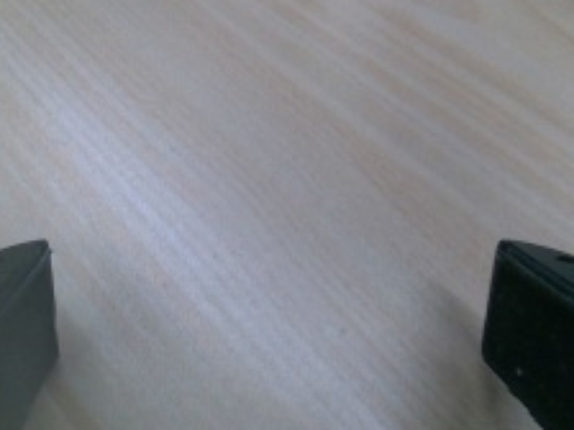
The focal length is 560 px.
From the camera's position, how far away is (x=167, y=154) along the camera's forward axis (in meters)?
0.12

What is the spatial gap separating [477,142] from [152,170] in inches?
2.92

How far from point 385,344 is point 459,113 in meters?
0.06

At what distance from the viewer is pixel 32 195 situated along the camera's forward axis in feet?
0.38

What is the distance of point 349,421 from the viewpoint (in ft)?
0.34

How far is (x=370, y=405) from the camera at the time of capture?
0.344ft

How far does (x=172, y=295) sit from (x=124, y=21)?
0.07m

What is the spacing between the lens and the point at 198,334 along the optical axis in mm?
107

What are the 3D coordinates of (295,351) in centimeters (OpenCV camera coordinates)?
(0.1, 2.7, 10.8)

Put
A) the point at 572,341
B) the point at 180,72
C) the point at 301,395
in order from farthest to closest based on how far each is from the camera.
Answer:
the point at 180,72, the point at 301,395, the point at 572,341

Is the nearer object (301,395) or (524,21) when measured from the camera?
(301,395)

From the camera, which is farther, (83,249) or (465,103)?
(465,103)

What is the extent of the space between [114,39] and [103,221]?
0.165 feet

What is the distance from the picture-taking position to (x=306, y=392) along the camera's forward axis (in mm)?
105

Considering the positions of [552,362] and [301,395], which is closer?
[552,362]

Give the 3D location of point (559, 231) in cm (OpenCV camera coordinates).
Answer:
(5.7, 0.4, 12.6)

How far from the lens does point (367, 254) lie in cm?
11.8

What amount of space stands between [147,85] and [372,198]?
5.9 centimetres

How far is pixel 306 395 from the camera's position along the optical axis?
4.10 inches

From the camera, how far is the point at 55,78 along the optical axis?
5.09 inches

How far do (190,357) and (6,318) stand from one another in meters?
0.04

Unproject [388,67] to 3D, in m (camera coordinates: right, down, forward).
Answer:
(0.024, -0.036, 0.141)

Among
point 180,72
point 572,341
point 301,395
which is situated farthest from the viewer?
point 180,72
